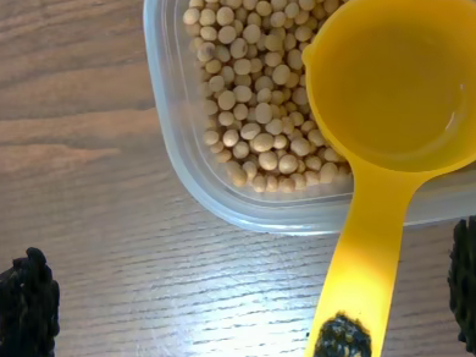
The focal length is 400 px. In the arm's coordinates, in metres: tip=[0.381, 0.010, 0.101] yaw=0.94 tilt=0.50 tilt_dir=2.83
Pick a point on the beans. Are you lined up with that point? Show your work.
Beans: at (255, 64)
Going straight down, the gripper lands at: (260, 239)
Gap right in the image ≈ -0.004 m
Gap up in the image ≈ 0.066 m
Image right, in the arm's axes = (cos(yaw), sin(yaw)) = (cos(0.94), sin(0.94)) = (0.590, 0.808)
Image up, in the arm's axes = (-sin(yaw), cos(yaw)) = (-0.808, 0.590)
Move = gap right × image right + gap up × image up = -0.004 × (0.590, 0.808) + 0.066 × (-0.808, 0.590) = (-0.056, 0.036) m
Goal = tip + move = (0.381, 0.010) + (-0.056, 0.036) = (0.325, 0.046) m
Distance to move = √((-0.056)² + 0.036²) = 0.067 m
Lined up (within 0.02 m)? 0.067 ≥ 0.02, so no
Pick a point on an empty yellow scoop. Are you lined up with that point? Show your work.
Empty yellow scoop: at (408, 102)
Going straight down, the gripper lands at: (260, 239)
Gap right in the image ≈ 0.054 m
Gap up in the image ≈ 0.050 m
Image right, in the arm's axes = (cos(yaw), sin(yaw)) = (cos(0.94), sin(0.94)) = (0.590, 0.808)
Image up, in the arm's axes = (-sin(yaw), cos(yaw)) = (-0.808, 0.590)
Move = gap right × image right + gap up × image up = 0.054 × (0.590, 0.808) + 0.050 × (-0.808, 0.590) = (-0.009, 0.073) m
Goal = tip + move = (0.381, 0.010) + (-0.009, 0.073) = (0.372, 0.083) m
Distance to move = √((-0.009)² + 0.073²) = 0.074 m
Lined up (within 0.02 m)? 0.074 ≥ 0.02, so no
